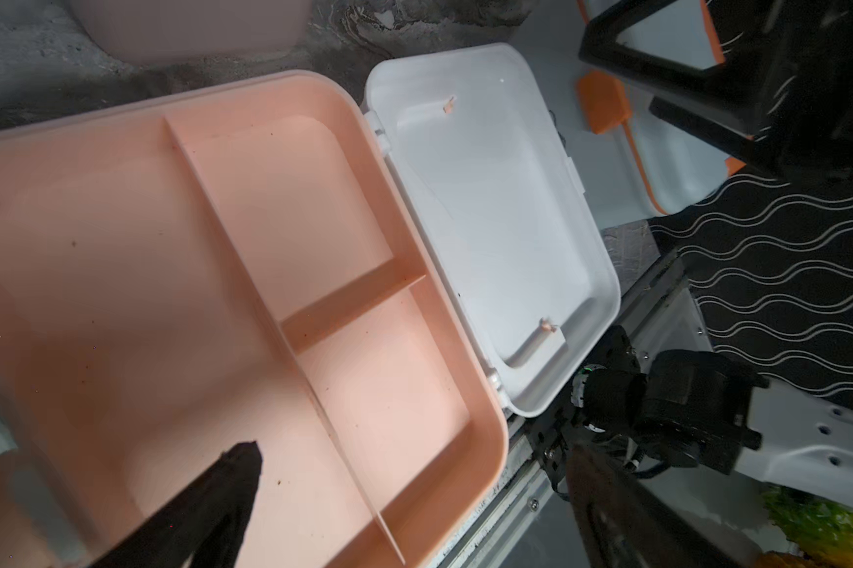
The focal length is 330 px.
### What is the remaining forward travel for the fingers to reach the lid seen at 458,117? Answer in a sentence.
Measured along the approach axis, the fingertips are short of the lid seen at 458,117 by 17.2 centimetres.

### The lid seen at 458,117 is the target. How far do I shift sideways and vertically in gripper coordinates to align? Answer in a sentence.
To center the lid seen at 458,117 on the tool axis, the gripper moves 2.7 centimetres to the right and 8.0 centimetres up.

